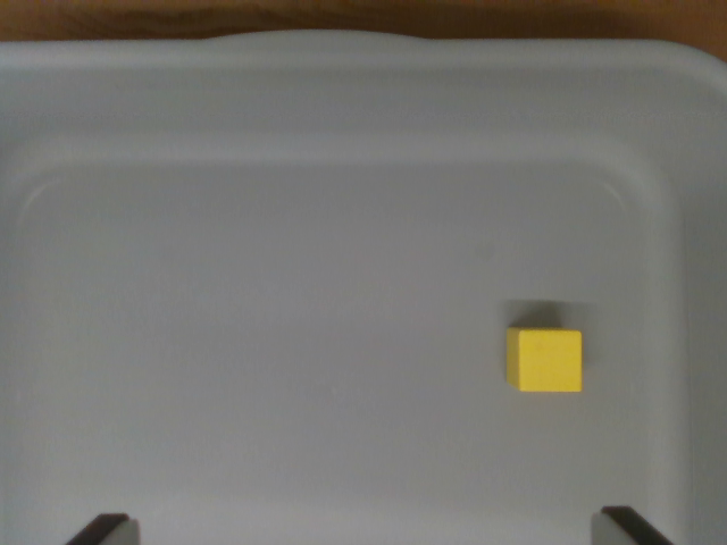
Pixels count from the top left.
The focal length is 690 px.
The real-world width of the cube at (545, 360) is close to 2.2 inches.
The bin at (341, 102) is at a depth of 21.0 inches.
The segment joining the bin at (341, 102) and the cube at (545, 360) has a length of 9.7 inches.
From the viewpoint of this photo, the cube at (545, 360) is 19.1 inches away.
